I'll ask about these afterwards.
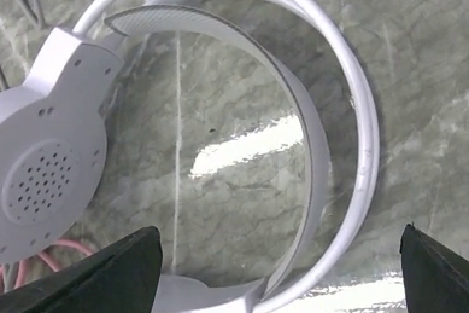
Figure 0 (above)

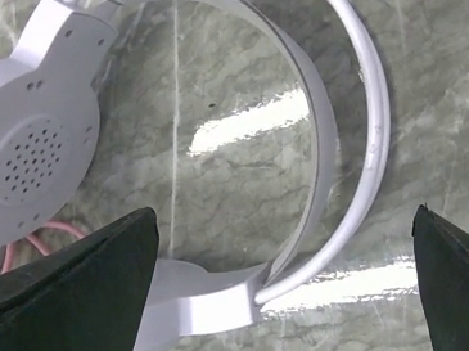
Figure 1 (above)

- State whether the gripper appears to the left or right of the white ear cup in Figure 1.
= right
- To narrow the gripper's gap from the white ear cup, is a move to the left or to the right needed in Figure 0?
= left
